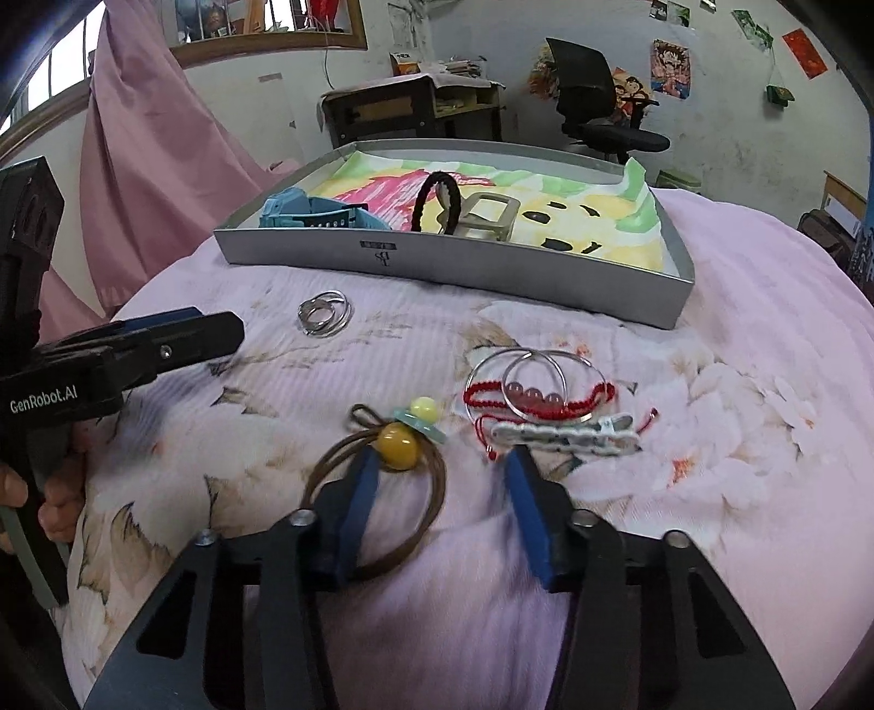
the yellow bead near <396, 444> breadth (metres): 0.014
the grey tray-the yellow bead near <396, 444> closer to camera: yellow bead
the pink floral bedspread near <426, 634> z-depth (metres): 0.067
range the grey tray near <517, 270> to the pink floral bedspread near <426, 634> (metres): 0.163
